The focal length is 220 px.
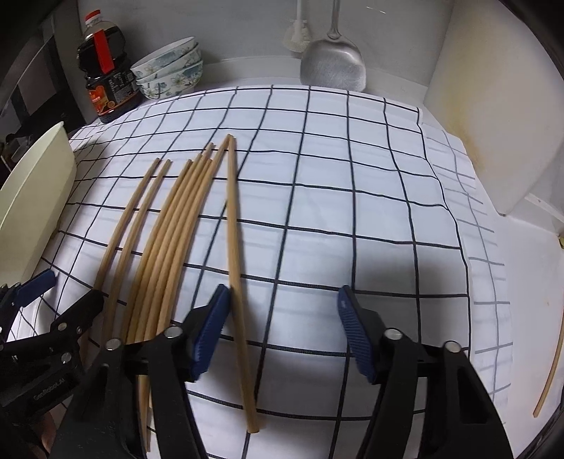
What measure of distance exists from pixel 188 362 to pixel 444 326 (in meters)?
0.149

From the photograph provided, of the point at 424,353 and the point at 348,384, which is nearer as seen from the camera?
the point at 424,353

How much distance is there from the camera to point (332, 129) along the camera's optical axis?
8.11 inches

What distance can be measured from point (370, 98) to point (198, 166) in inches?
8.43

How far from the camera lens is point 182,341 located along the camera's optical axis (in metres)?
0.070

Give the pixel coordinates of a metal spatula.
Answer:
(333,59)

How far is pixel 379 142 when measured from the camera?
19.9cm

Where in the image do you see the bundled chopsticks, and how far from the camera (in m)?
[165,247], 0.135 m

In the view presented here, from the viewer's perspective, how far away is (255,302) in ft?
0.402

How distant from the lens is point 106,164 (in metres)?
0.195

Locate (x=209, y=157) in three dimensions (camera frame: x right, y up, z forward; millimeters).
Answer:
(-70, 78, 185)

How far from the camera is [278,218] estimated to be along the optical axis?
0.151m

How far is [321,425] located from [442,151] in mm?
291

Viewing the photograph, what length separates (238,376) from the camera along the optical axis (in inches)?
3.95

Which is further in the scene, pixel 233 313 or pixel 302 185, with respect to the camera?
pixel 302 185

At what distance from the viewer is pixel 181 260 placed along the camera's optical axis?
0.131 m

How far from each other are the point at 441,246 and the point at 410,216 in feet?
0.116

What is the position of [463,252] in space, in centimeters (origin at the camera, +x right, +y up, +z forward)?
(14.4, -0.9, 12.9)

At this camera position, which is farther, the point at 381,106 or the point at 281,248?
the point at 381,106
